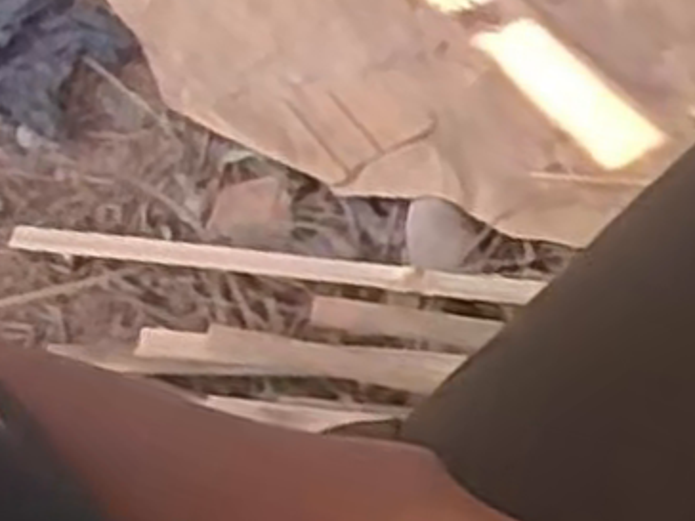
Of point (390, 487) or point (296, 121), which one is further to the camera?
point (296, 121)

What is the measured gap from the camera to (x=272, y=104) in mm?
1268

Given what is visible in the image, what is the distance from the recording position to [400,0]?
4.434ft

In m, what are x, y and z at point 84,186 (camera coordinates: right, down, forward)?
(-0.217, -0.062, 1.200)

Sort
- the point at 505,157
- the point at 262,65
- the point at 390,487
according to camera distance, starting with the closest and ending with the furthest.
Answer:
the point at 390,487 → the point at 505,157 → the point at 262,65

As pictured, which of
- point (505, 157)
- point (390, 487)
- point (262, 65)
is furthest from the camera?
point (262, 65)

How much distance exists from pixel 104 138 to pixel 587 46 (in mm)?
442

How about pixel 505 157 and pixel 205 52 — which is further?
pixel 205 52

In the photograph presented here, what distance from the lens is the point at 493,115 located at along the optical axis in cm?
121.5

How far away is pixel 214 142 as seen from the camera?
1.229 meters

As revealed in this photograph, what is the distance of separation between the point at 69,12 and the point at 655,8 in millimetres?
547

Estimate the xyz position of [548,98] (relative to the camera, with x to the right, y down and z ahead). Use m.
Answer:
(0.173, -0.139, 1.222)

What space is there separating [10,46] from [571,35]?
0.511 meters

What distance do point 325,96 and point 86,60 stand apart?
0.726ft

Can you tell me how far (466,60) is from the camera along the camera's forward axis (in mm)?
1277

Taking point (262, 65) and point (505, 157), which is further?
point (262, 65)

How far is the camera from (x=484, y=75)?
125.9 cm

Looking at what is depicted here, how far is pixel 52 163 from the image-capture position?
122.1 centimetres

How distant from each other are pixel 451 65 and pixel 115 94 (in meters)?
0.299

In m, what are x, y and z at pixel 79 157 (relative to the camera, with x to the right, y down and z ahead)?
(-0.227, -0.087, 1.225)

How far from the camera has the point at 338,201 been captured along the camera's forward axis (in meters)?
1.182

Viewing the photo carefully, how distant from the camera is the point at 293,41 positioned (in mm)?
1313

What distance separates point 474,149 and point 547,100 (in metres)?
0.087
